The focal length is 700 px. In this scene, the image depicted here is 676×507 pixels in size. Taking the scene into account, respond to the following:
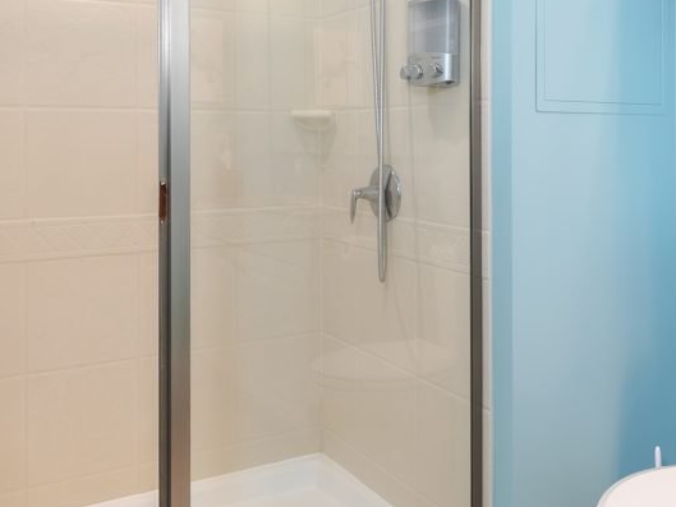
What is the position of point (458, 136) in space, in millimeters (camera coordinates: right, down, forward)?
(305, -311, 1826)

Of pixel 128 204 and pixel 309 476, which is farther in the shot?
pixel 128 204

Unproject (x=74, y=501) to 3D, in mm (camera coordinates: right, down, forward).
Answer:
(-826, 762, 2197)

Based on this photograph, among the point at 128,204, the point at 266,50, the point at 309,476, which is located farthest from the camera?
the point at 128,204

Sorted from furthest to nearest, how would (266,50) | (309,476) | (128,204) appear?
(128,204), (309,476), (266,50)

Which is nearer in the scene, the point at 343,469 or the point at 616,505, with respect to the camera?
the point at 616,505

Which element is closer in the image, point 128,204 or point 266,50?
point 266,50

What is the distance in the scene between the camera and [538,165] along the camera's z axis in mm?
1790

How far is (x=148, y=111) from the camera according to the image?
2141mm

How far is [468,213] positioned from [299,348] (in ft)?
1.85

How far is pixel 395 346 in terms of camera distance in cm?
188

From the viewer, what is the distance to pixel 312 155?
1.63 m

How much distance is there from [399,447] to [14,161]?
4.44 ft

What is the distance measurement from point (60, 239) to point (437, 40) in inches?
49.0

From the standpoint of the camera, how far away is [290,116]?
1578 millimetres

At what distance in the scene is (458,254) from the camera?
187 centimetres

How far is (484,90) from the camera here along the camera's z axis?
180 centimetres

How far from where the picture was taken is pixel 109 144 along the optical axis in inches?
82.8

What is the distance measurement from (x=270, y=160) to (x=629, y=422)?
1.24 meters

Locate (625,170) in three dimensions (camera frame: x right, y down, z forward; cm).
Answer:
(77, -23, 195)

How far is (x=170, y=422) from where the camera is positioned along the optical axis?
1.45m

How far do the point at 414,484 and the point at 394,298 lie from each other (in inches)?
19.8

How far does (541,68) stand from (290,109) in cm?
66
